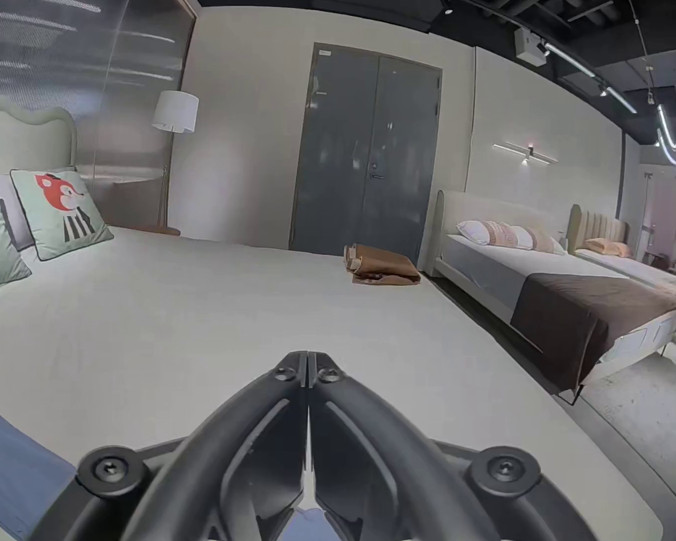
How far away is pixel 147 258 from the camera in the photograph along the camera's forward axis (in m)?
0.888

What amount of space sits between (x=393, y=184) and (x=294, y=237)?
1.185 metres

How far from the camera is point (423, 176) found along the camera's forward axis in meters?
2.854

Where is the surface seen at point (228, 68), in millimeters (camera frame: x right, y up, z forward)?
(-1117, 2061, 2242)

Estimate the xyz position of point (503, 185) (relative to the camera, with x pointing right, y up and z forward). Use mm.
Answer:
(2038, 965, 2968)

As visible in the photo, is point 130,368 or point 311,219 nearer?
point 130,368

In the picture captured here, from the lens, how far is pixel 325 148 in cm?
265.3

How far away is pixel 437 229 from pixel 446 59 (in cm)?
195.9

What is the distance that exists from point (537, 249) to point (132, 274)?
3374mm

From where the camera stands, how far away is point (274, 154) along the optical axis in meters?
2.602

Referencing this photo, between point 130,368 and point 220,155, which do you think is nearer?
point 130,368

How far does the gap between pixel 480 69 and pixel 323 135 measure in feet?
6.924

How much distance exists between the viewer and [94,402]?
29.3cm

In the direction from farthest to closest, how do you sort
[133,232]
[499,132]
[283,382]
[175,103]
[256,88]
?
[499,132], [256,88], [175,103], [133,232], [283,382]

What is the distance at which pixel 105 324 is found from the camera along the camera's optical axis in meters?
0.474

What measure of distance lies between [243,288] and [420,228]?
8.464 ft

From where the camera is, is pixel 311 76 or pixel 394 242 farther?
pixel 394 242

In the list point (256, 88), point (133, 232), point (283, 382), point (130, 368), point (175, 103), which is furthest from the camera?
point (256, 88)

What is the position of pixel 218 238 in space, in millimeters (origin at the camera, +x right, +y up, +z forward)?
(-1257, 315, 2786)

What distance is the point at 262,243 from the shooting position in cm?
287.6

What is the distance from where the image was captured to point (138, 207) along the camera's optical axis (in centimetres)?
203.8

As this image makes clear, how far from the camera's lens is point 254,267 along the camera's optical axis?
1021mm

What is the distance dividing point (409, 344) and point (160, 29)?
297.9 cm
